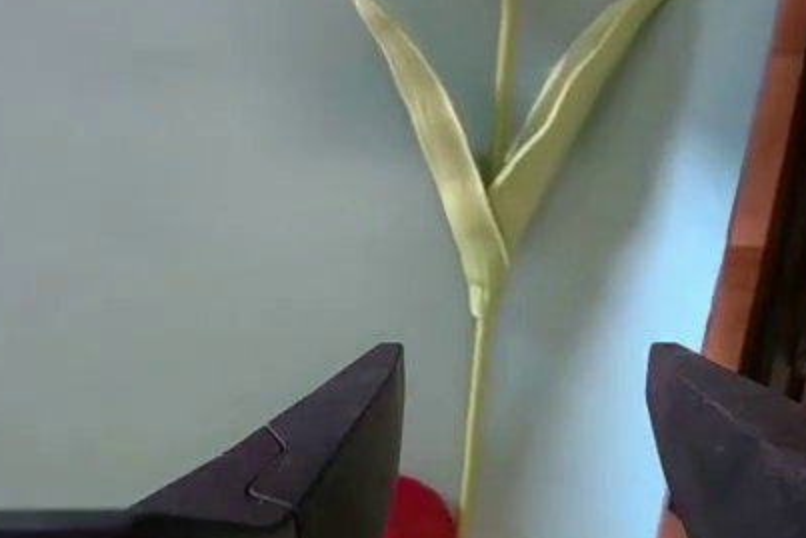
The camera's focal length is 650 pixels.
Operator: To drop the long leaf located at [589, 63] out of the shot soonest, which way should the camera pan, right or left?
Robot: left
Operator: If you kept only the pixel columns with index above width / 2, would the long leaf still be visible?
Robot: yes
